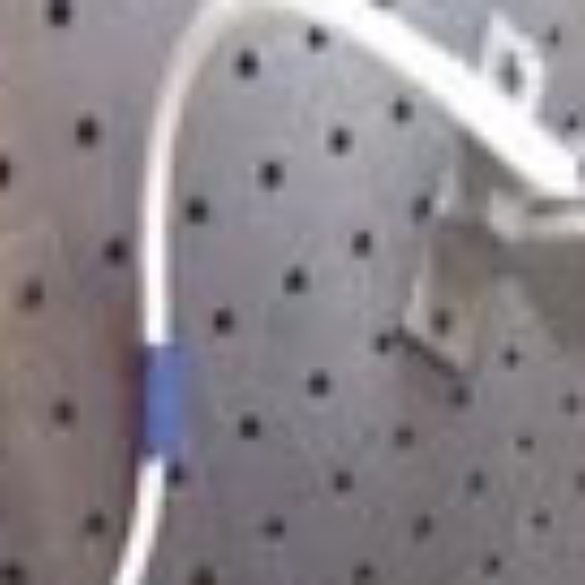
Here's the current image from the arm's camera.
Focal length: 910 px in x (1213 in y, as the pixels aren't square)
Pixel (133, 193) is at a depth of 0.24 metres.
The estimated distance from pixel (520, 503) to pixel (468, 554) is 0.03 metres.
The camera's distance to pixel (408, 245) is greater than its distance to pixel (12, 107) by 0.07 metres.
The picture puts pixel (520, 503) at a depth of 0.32 metres.
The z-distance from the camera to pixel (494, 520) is 0.31 metres.
